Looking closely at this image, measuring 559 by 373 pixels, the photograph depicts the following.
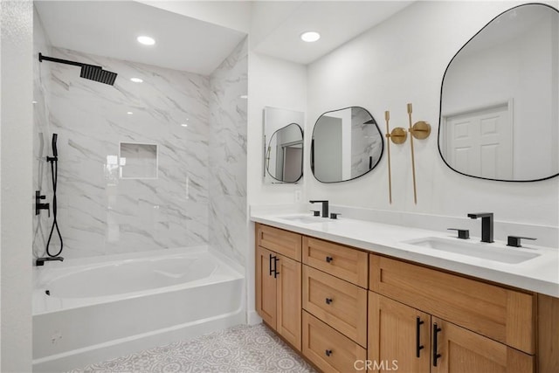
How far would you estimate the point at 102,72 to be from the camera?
7.51 ft

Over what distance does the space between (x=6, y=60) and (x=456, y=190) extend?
195 cm

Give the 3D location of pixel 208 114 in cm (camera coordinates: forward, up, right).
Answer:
(354, 86, -85)

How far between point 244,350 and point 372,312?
1184 mm

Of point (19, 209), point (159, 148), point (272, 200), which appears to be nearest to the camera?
point (19, 209)

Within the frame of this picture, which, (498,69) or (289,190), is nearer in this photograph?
(498,69)

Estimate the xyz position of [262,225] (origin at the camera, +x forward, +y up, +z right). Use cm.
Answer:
(244, -32, -14)

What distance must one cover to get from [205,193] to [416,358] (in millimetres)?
2809

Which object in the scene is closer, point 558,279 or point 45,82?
point 558,279

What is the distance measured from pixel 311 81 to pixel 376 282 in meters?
2.04

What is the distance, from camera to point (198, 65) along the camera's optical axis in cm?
323

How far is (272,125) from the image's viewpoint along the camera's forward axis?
267 centimetres

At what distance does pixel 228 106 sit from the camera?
2.99 m

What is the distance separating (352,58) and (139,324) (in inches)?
103

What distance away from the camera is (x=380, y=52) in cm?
214

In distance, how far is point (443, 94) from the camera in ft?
5.64

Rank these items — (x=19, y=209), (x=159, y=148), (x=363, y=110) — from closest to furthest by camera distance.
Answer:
1. (x=19, y=209)
2. (x=363, y=110)
3. (x=159, y=148)

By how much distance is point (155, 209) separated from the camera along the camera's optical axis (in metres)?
3.27

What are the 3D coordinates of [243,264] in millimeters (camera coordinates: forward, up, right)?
(2643, -696, -324)

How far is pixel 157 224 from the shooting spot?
3281 mm

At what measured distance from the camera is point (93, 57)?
2969 mm

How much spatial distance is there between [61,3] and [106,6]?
0.32m
